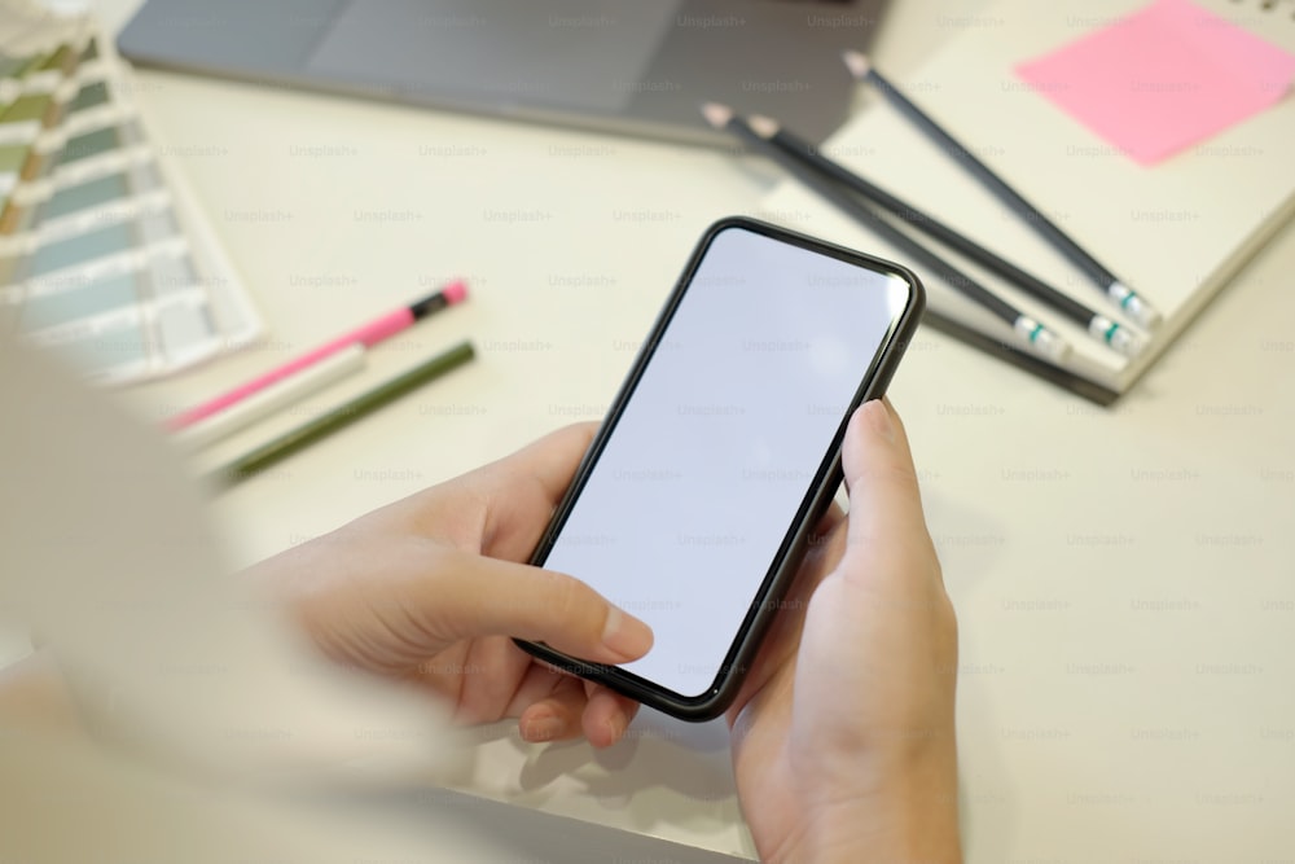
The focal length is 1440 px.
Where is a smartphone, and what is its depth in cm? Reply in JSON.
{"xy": [724, 451], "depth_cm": 43.8}
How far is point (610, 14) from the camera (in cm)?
59.5
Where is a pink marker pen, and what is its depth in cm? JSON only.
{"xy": [326, 350], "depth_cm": 50.4}
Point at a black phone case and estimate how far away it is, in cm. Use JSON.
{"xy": [806, 508], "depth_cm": 42.3}
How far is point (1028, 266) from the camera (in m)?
0.488
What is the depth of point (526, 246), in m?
0.539
